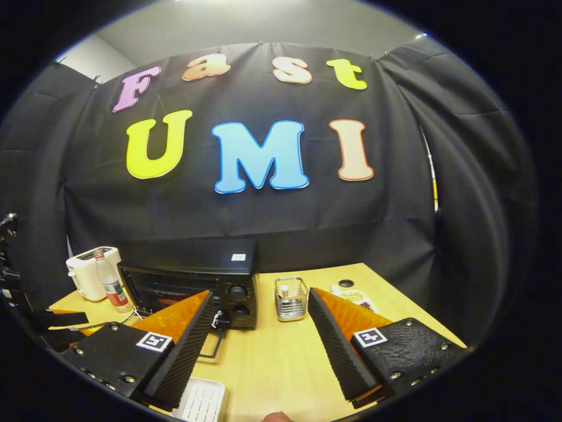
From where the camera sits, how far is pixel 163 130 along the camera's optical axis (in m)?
0.634

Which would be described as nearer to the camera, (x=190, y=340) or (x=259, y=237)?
(x=190, y=340)

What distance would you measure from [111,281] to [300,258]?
2.141 feet

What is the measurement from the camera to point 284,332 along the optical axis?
0.349 meters

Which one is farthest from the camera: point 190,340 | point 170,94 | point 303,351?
point 170,94

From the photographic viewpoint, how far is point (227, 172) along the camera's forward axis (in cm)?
67.6

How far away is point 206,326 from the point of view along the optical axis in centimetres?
10.3

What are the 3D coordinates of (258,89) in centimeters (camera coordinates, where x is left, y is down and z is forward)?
(7.7, -60.2, 66.4)

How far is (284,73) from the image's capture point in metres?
0.672

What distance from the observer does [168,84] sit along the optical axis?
2.016 ft

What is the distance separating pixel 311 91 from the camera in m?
0.686

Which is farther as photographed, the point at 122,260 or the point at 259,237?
the point at 259,237

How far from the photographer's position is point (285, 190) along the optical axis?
698mm

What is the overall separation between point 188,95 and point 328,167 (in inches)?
28.32

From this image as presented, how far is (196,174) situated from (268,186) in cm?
28.3

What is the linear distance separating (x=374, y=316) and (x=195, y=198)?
2.347 feet

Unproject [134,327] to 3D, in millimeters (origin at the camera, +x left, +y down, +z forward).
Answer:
(79, 75, 62)

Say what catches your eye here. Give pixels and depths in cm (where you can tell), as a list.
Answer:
- oven [196, 275]: 32.3 cm
- white tray [202, 402]
